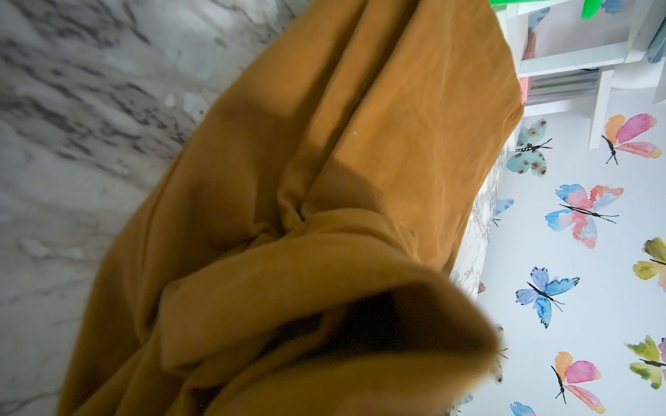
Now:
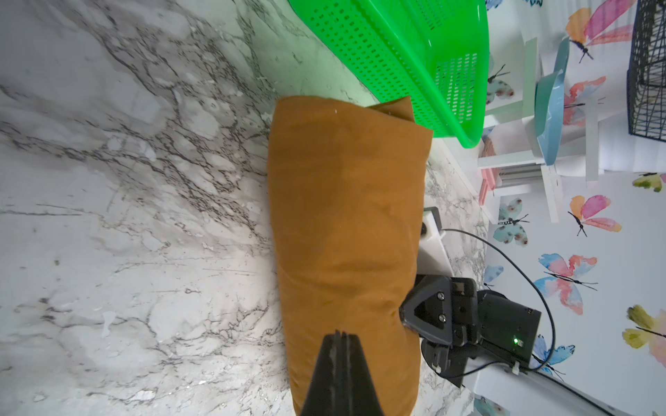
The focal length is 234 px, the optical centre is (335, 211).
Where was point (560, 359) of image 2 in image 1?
[561, 290]
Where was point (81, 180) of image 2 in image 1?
out of view
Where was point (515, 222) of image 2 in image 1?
[535, 148]
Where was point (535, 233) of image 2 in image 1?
[556, 162]
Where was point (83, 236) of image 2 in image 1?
out of view
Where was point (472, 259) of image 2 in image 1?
[491, 194]
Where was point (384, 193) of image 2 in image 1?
moved
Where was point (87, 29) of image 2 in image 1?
out of view
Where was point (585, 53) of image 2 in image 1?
out of view
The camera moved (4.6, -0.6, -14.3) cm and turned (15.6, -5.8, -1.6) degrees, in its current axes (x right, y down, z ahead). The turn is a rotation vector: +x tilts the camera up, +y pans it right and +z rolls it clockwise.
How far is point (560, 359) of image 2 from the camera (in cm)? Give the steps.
Same point in image 1: (561, 290)
Lens distortion: small, but non-square pixels can throw off triangulation
Depth by eye ≈ 61.4 cm
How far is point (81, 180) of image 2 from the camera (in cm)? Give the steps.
Same point in image 1: out of view, so can't triangulate
Depth by eye ≈ 14.7 cm
